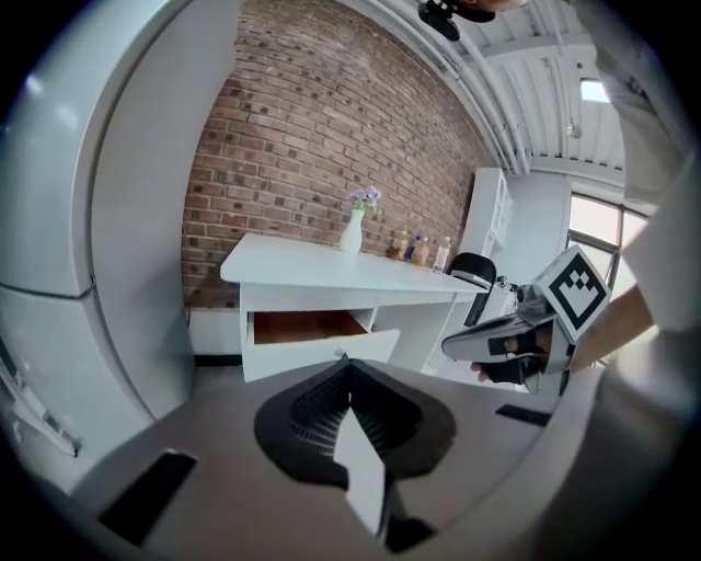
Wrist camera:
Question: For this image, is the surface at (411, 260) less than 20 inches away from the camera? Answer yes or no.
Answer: no

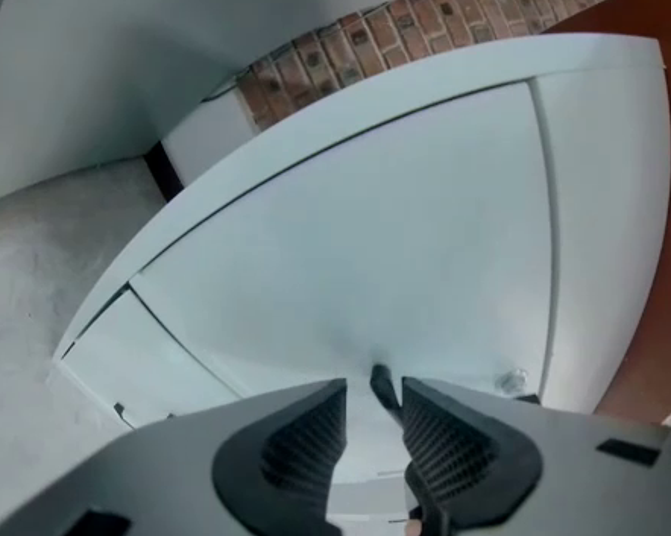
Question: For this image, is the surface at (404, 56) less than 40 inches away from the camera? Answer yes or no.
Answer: yes

